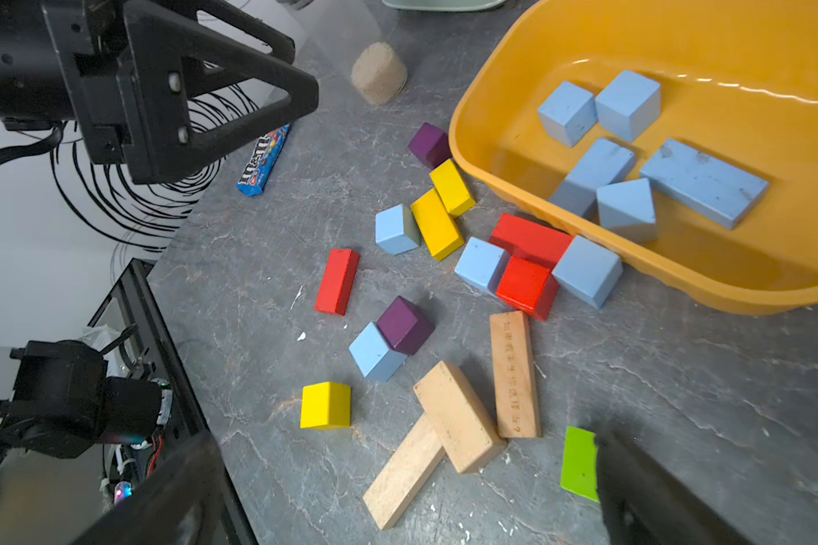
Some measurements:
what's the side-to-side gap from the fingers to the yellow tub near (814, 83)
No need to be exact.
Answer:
It's 24 centimeters to the right.
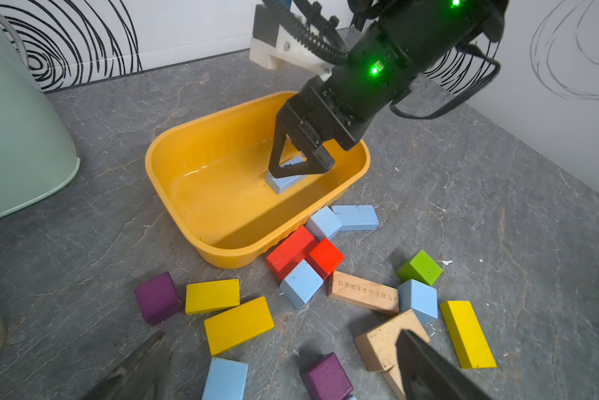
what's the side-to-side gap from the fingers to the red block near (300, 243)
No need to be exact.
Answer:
It's 2 centimeters to the right.
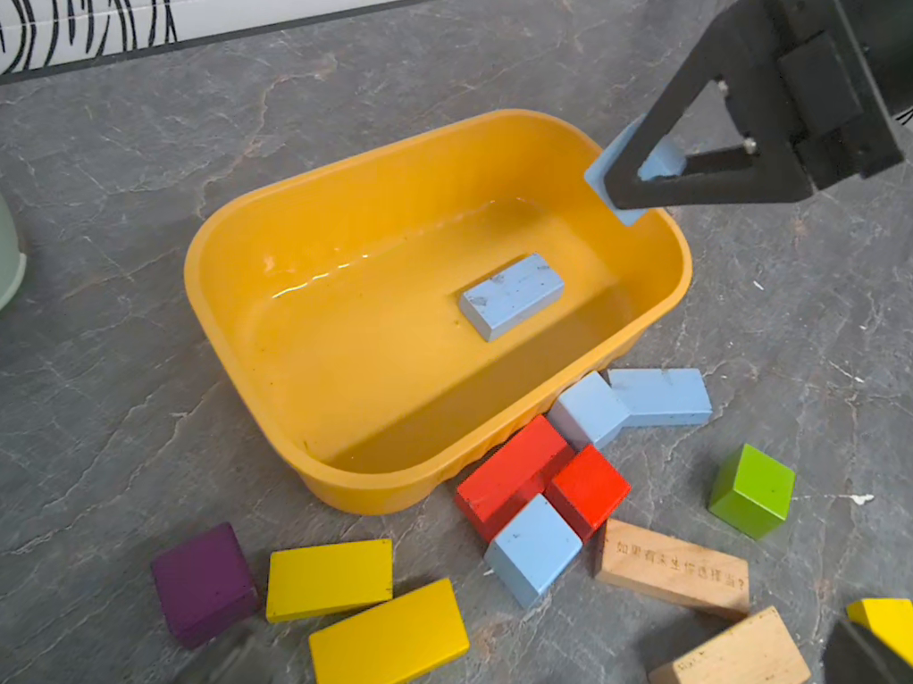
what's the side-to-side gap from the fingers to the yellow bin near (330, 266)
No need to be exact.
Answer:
It's 12 centimeters to the left.
